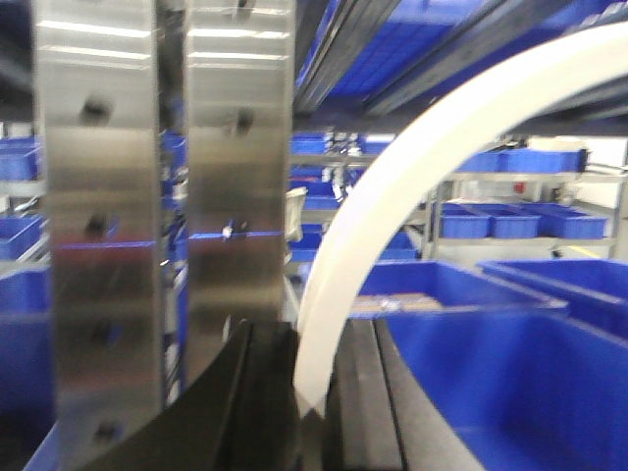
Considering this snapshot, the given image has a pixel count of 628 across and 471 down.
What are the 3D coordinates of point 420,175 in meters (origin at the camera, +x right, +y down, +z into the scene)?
(0.023, -0.008, 0.095)

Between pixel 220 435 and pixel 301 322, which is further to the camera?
pixel 301 322

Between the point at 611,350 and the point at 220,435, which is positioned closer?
the point at 220,435

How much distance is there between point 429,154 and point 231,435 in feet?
0.20

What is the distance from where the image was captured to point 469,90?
98mm

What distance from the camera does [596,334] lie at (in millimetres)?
596

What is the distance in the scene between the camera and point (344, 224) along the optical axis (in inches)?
4.05

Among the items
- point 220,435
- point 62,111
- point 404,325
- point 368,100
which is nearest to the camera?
point 220,435

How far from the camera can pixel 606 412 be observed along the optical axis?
0.56 m

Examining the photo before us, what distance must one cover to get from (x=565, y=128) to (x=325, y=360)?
3.340 feet

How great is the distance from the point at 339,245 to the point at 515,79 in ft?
0.15

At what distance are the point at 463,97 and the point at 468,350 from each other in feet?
2.13

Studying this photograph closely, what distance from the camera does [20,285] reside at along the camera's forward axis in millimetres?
914

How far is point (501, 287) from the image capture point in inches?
32.00

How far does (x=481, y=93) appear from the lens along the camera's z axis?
3.73 inches

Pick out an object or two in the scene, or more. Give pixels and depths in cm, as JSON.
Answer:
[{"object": "long curved white strap", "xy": [411, 176], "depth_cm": 9.5}, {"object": "blue bin", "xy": [509, 382], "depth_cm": 69.0}]

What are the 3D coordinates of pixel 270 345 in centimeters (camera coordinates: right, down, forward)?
(-0.7, 3.0, 10.8)

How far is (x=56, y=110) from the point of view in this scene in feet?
0.65
